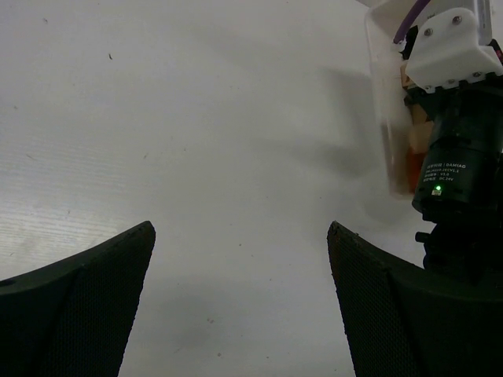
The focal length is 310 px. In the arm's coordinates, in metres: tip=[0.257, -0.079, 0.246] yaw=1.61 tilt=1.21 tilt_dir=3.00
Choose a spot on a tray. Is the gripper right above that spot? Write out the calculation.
Tray: at (384, 118)
Going straight down, the gripper lands at: (154, 257)
Offset right in the image ≈ 0.244 m
Offset up in the image ≈ 0.175 m
Image right, in the arm's axes = (cos(yaw), sin(yaw)) = (cos(1.61), sin(1.61)) = (-0.039, 0.999)
Image up, in the arm's axes = (-sin(yaw), cos(yaw)) = (-0.999, -0.039)
Move = offset right · image right + offset up · image up = 0.244 · (-0.039, 0.999) + 0.175 · (-0.999, -0.039) = (-0.184, 0.237) m
Goal = tip + move = (0.257, -0.079) + (-0.184, 0.237) = (0.073, 0.158) m
Length of the move = √((-0.184)² + 0.237²) = 0.300 m
Lined up (within 0.02 m)? 0.300 ≥ 0.02, so no
